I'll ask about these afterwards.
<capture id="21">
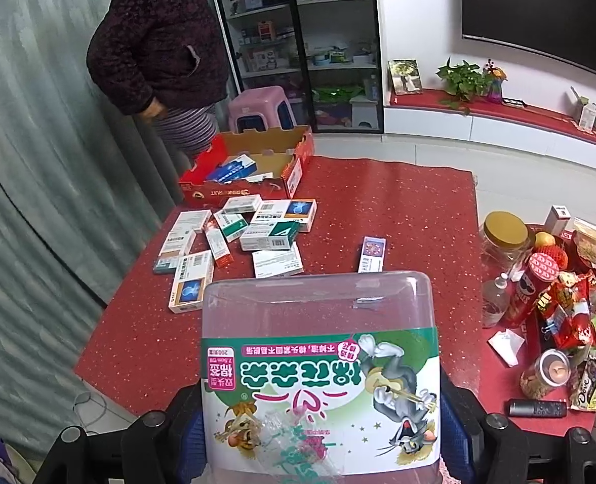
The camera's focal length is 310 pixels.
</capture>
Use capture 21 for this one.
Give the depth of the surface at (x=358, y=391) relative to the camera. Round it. approximately 7 cm
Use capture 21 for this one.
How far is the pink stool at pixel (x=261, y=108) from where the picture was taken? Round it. approximately 164 cm
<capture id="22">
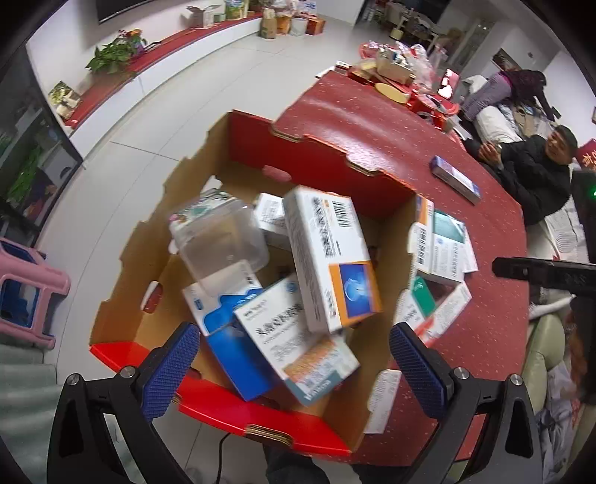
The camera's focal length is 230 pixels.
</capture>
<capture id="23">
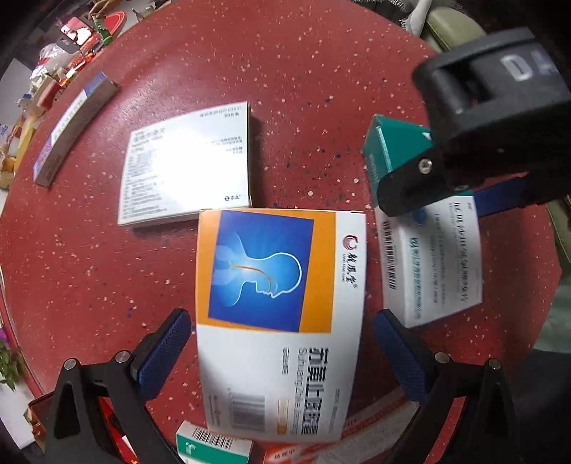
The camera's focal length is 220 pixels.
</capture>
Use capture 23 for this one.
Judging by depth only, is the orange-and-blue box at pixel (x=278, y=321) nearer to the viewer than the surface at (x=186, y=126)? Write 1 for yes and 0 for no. 1
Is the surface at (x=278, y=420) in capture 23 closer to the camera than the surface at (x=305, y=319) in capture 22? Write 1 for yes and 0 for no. 1
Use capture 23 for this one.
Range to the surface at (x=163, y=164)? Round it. approximately 12 cm
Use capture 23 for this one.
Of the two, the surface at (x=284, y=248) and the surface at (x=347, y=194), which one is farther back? the surface at (x=347, y=194)
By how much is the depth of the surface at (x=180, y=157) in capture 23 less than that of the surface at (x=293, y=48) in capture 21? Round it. 156 cm
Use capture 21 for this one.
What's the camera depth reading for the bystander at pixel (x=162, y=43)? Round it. approximately 68 cm
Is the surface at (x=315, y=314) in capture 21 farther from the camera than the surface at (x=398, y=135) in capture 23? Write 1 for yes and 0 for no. 0
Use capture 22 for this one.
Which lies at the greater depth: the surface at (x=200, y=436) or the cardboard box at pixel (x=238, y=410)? the surface at (x=200, y=436)
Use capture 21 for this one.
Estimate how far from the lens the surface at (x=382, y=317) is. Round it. approximately 7 cm
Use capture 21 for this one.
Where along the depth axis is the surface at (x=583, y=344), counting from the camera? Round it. approximately 39 cm
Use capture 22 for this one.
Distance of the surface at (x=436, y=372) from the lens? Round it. approximately 7 cm
